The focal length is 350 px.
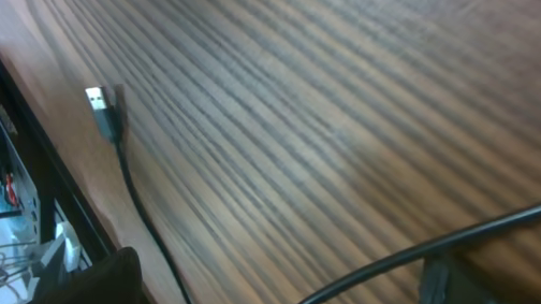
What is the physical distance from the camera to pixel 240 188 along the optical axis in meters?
0.147

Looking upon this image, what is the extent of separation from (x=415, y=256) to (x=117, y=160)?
0.632 feet

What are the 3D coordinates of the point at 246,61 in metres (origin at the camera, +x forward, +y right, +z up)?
(0.129, -0.009, 0.034)

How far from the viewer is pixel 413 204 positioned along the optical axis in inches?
3.79

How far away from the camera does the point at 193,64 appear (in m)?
0.151

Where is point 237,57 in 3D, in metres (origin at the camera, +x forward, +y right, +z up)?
(0.131, -0.012, 0.036)

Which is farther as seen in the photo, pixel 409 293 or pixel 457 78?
pixel 409 293

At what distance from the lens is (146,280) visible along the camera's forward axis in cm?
23.8

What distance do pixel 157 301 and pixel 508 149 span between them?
0.225 m

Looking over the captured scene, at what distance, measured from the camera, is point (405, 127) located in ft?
0.305

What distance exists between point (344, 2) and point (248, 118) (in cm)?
5.6

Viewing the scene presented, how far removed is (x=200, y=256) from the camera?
0.183 meters

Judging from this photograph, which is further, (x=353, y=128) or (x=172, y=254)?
(x=172, y=254)

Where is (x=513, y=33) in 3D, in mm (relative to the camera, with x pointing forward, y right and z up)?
(72, 53, 26)

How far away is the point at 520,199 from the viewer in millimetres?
78

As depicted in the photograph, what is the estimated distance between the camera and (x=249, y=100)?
0.434 ft

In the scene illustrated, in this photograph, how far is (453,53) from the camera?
0.264 feet

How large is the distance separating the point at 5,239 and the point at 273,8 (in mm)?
351

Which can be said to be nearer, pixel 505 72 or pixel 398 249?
pixel 505 72

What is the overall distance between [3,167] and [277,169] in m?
0.296

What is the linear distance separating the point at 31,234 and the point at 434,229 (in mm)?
317

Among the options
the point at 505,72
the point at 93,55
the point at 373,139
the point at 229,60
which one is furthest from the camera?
the point at 93,55

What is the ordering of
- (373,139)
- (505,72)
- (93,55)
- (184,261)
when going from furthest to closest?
(93,55)
(184,261)
(373,139)
(505,72)
